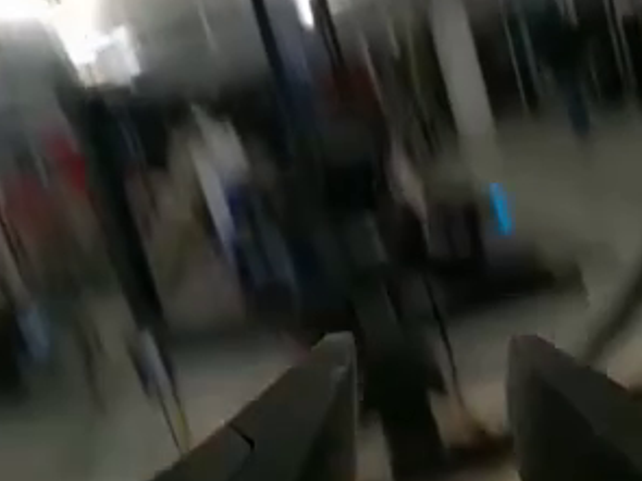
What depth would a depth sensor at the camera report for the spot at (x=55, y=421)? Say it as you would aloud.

three thousand seventy-eight millimetres

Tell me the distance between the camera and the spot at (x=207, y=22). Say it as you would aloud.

three thousand four hundred sixty millimetres

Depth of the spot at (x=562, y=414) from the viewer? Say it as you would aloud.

eighty millimetres

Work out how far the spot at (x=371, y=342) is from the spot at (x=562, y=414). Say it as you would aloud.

six hundred twenty-six millimetres

